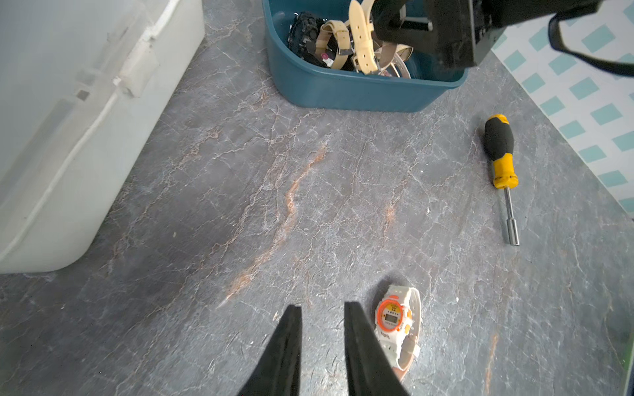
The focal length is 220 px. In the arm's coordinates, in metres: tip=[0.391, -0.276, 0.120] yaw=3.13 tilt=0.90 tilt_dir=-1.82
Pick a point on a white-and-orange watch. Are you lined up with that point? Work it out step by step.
White-and-orange watch: at (395, 319)
Spot straight below the gripper: (284, 304)
Gap right in the image ≈ 0.092 m
Gap up in the image ≈ -0.012 m
Image right, in the arm's axes = (cos(yaw), sin(yaw)) = (cos(3.13), sin(3.13)) = (-1.000, 0.012)
Image up, in the arm's axes = (-sin(yaw), cos(yaw)) = (-0.012, -1.000)
Move = gap right * image right + gap up * image up = 0.092 * (-1.000, 0.012) + (-0.012) * (-0.012, -1.000) = (-0.092, 0.013) m
New position = tip + move = (0.391, -0.276) + (-0.092, 0.013) = (0.299, -0.263) m
Distance to move = sqrt((-0.092)^2 + 0.013^2) = 0.093 m
Lined up (within 0.02 m)? 0.093 >= 0.02, so no
